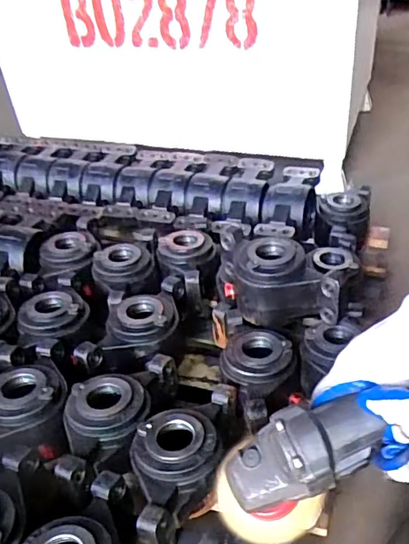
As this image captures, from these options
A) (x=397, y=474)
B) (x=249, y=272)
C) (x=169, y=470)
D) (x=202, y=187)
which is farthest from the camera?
(x=202, y=187)

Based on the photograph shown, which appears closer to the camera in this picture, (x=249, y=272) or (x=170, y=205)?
(x=249, y=272)

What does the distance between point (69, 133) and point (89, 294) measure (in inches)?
40.27

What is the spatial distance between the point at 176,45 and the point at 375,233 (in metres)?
0.766

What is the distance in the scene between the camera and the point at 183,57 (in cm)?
158.6

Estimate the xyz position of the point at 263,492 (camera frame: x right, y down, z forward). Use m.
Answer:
(0.047, 0.178, 0.396)

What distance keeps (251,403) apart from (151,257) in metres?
0.429

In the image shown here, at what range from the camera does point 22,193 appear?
130.4cm

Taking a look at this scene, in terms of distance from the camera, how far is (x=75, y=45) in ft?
5.292

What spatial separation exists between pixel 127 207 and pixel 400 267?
0.638 m

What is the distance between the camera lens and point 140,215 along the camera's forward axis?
1.201 m

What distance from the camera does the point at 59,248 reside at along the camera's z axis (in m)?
1.037

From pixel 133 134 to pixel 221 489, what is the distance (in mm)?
1598

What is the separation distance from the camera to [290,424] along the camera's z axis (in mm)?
395

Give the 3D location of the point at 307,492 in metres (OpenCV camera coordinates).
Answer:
(0.082, 0.175, 0.385)

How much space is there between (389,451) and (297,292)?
0.406 meters

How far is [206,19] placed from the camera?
1.458 metres

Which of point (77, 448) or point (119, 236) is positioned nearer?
point (77, 448)

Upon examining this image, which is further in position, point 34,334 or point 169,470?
point 34,334

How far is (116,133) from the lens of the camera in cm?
192.0

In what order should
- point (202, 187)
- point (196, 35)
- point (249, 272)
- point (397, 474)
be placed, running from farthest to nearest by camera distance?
1. point (196, 35)
2. point (202, 187)
3. point (249, 272)
4. point (397, 474)

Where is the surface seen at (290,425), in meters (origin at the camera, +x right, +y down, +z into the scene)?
(0.068, 0.121, 0.395)

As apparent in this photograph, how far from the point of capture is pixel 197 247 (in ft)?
3.323
